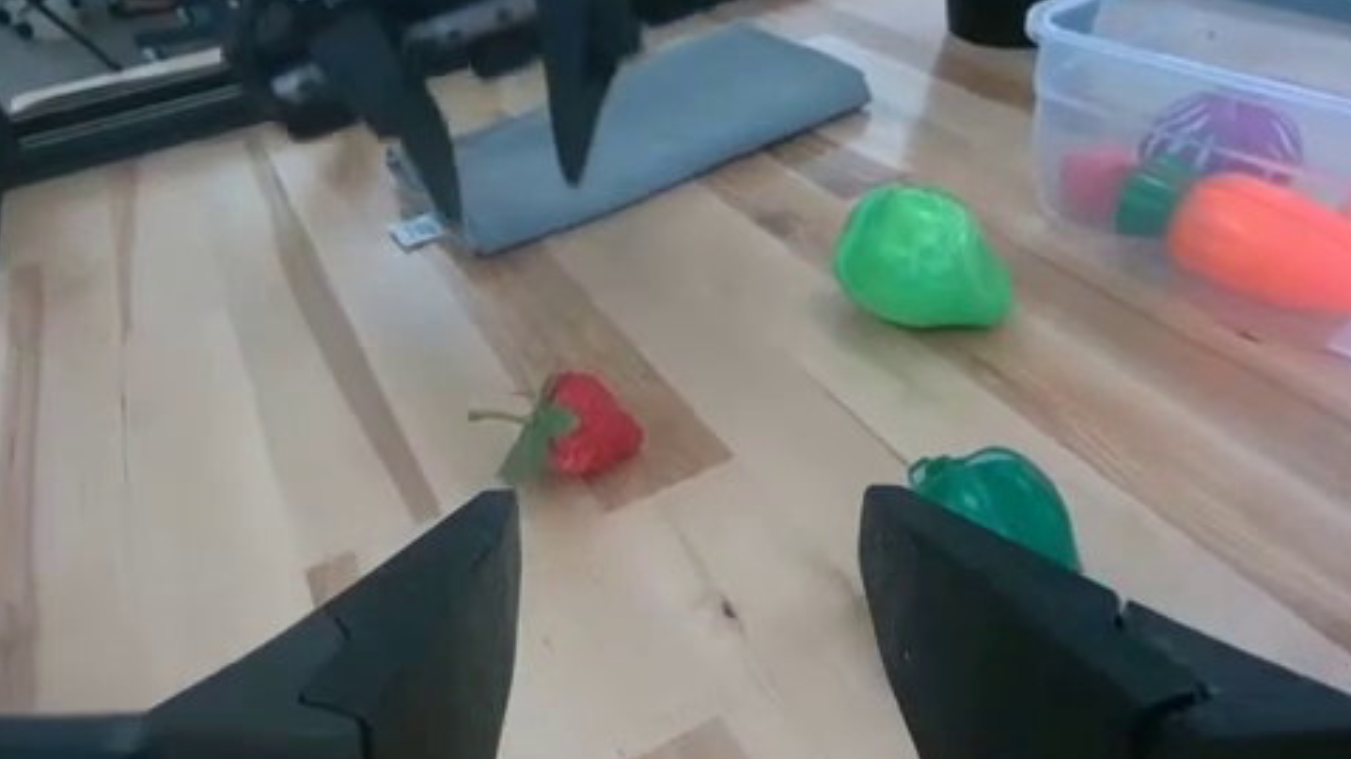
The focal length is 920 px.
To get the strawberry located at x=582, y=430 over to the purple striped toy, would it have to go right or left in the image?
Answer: right
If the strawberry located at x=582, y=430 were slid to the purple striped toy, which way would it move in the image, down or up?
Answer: up
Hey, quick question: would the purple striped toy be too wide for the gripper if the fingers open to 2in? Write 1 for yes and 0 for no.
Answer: 0
